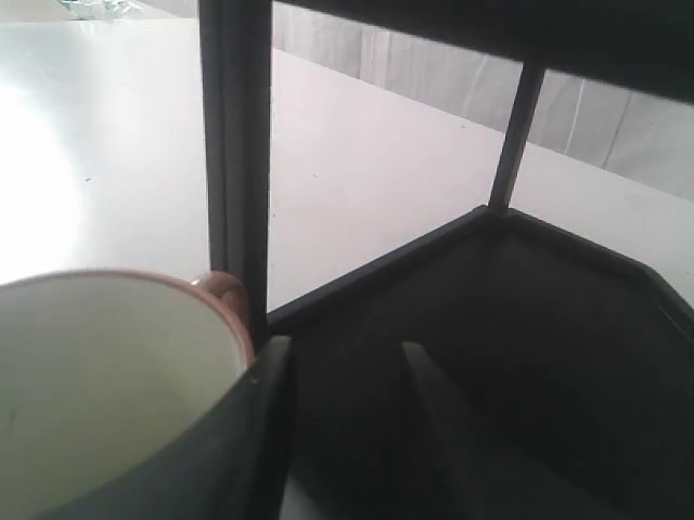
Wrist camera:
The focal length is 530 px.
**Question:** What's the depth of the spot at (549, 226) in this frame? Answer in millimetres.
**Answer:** About 372 mm.

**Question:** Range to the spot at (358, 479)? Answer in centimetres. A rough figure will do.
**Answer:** About 20 cm.

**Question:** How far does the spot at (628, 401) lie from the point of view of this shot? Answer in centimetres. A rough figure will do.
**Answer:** About 25 cm.

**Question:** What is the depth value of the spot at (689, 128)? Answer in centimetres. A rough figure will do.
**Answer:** About 55 cm.

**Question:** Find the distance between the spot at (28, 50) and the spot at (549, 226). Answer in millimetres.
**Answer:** About 765 mm.

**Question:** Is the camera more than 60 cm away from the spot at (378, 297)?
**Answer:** No.

